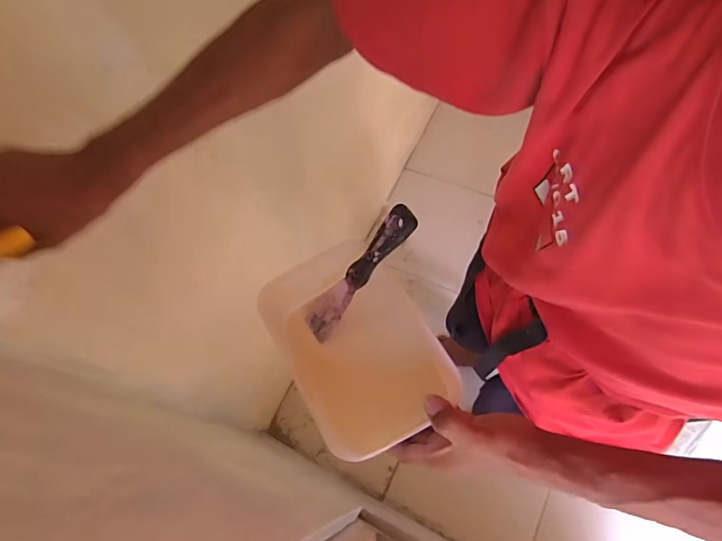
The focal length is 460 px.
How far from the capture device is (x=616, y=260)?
271 millimetres

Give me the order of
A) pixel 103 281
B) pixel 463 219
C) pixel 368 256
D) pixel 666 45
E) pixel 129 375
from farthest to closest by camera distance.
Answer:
pixel 463 219
pixel 129 375
pixel 103 281
pixel 368 256
pixel 666 45

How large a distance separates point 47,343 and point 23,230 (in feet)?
0.885

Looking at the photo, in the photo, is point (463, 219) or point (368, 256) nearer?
point (368, 256)

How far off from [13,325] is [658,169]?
59.9 cm

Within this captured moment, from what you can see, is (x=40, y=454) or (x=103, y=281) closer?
(x=40, y=454)

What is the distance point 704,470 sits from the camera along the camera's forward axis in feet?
1.226

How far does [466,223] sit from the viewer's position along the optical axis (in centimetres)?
158.4

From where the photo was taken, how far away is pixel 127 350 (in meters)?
0.687

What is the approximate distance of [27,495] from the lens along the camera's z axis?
22.1 centimetres

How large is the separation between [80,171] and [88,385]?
31.8 cm

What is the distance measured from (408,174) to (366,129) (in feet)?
0.754

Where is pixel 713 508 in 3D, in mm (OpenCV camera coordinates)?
(269, 182, 348)

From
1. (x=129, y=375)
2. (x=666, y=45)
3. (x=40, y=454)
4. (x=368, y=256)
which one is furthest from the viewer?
(x=129, y=375)

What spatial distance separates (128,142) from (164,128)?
0.031 meters

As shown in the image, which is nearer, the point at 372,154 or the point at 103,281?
the point at 103,281

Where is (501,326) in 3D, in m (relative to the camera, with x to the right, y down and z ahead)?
(0.160, 0.064, 0.518)

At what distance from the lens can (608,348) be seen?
35.1 centimetres

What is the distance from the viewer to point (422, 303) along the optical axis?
1.504 metres

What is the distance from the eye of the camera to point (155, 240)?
67.4 cm

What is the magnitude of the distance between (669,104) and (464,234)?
4.510ft

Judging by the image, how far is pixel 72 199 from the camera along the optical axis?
367 millimetres

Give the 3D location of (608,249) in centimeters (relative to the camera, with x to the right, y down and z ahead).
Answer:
(14.9, -1.2, 27.3)
